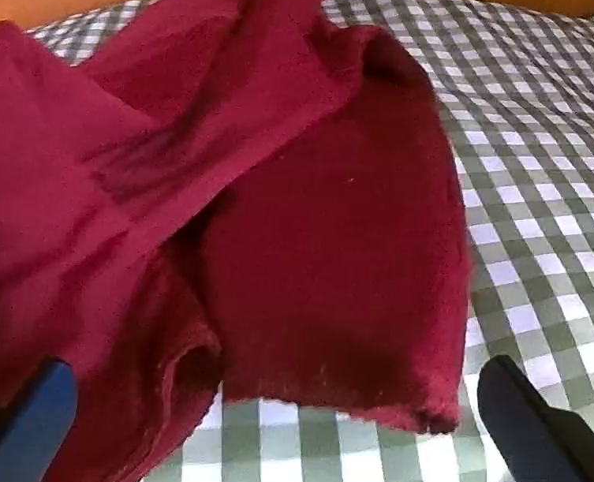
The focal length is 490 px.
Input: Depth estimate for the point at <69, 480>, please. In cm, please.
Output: 14.9
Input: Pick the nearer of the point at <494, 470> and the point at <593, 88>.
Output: point at <494, 470>
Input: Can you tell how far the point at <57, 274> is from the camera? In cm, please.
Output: 17.9
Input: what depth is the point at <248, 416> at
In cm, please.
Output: 17.9
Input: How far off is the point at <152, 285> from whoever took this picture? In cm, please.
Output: 18.8
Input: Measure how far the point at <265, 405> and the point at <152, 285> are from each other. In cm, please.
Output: 6.5
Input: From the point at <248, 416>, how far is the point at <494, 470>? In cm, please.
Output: 9.8
